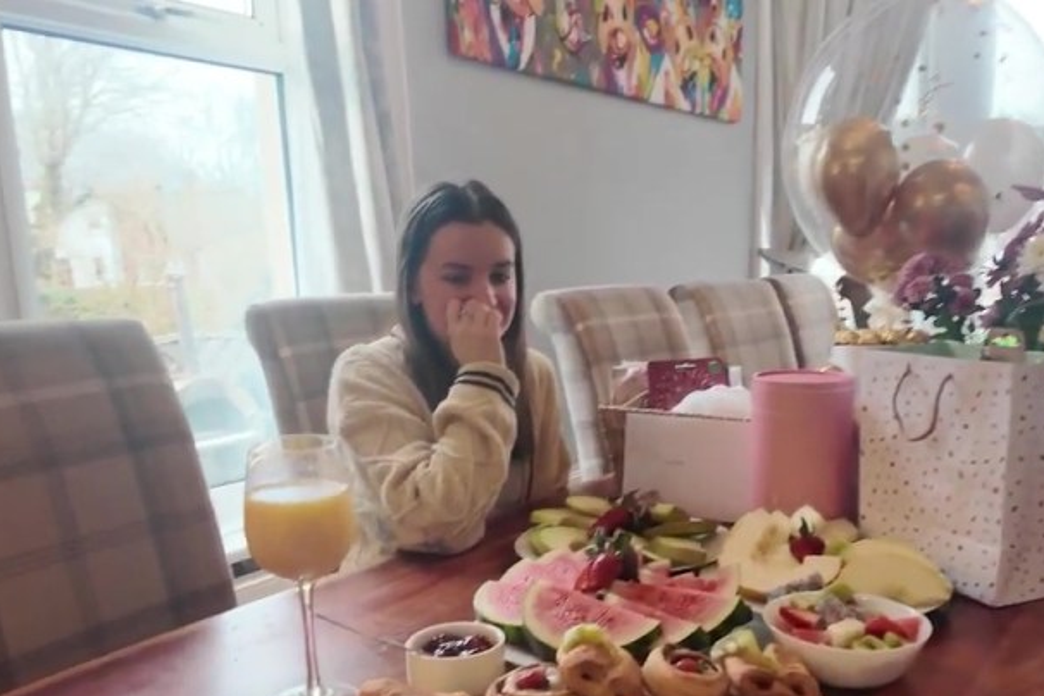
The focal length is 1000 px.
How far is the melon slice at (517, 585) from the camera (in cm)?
93.5
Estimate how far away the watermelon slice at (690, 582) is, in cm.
90.7
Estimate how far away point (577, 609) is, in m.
0.83
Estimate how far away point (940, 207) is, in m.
1.53
